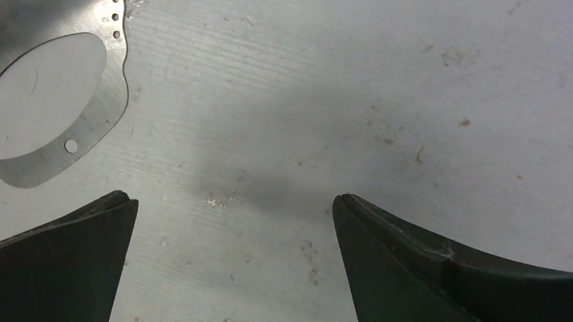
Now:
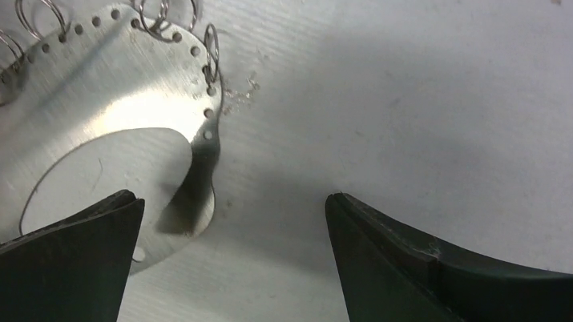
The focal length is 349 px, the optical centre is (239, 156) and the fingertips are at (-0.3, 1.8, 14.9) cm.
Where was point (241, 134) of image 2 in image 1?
[142, 31]
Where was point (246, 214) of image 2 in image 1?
[153, 96]
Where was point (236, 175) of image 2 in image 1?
[141, 65]
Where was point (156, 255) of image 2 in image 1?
[85, 144]
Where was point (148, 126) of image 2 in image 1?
[70, 33]
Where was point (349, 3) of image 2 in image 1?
out of view
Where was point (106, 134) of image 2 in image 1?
[37, 46]
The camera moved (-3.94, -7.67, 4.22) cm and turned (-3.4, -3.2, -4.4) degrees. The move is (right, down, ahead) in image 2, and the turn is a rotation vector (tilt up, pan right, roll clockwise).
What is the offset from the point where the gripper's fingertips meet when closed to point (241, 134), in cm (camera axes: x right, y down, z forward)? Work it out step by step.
Match in image 1: (142, 31)
Lens distortion: small
Corrected for the turn = (142, 31) rotated by (3.4, 3.2, 4.4) degrees = (171, 2)
Parallax in y = 2 - 134 = -132 px
Pixels from centre = 2 - 156 = -154 px
Depth = (focal length * move down - pixels from centre * move ahead) / parallax = (349 * (-7.67) - (-154) * 4.22) / (-132) = (-2676.83 - (-649.88)) / (-132) = -2026.95 / (-132) = 15.4 cm
Right of the camera = (x - centre x) * depth / focal length = (241 - 239) * 15.4 / 349 = 0.1 cm
Down from the camera = (y - centre y) * depth / focal length = (134 - 156) * 15.4 / 349 = -1.0 cm
Offset = (right, down, depth) - fingertips = (0.1, -1.0, 15.4) - (-0.3, 1.8, 14.9) = (0.4, -2.8, 0.5) cm
Between the fingers? no
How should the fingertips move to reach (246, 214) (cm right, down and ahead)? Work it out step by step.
Match in image 1: (153, 96)
Lens distortion: small
Corrected for the turn = (153, 96) rotated by (3.4, 3.2, 4.4) degrees = (178, 70)
Parallax in y = 70 - 214 = -144 px
Pixels from centre = 70 - 156 = -86 px
Depth = (focal length * move down - pixels from centre * move ahead) / parallax = (349 * (-7.67) - (-86) * 4.22) / (-144) = (-2676.83 - (-362.92)) / (-144) = -2313.91 / (-144) = 16.1 cm
Right of the camera = (x - centre x) * depth / focal length = (246 - 239) * 16.1 / 349 = 0.3 cm
Down from the camera = (y - centre y) * depth / focal length = (214 - 156) * 16.1 / 349 = 2.7 cm
Offset = (right, down, depth) - fingertips = (0.3, 2.7, 16.1) - (-0.3, 1.8, 14.9) = (0.6, 0.9, 1.2) cm
Between the fingers? maybe
